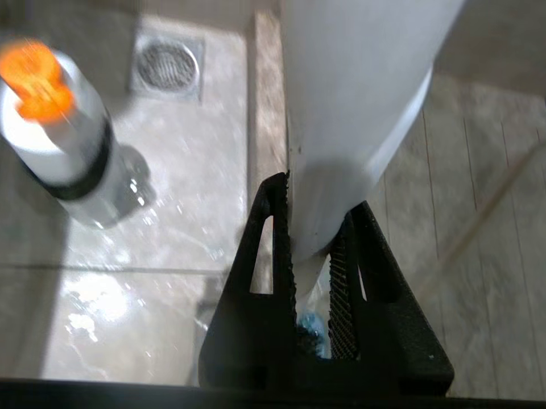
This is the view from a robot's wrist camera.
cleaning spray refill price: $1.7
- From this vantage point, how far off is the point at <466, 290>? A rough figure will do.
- The distance between the lens and the point at <466, 290> is 21 inches.
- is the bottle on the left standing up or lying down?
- it's standing upright.
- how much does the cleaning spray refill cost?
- $1.7
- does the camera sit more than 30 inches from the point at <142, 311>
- nope
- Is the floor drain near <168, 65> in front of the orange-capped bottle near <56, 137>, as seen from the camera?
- nope
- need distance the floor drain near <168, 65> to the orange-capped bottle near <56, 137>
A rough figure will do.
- The distance from the floor drain near <168, 65> to the orange-capped bottle near <56, 137> is 12 inches.
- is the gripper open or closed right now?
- it's partly open, with its jaws around a white object.
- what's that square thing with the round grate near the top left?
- it's a metal floor drain.
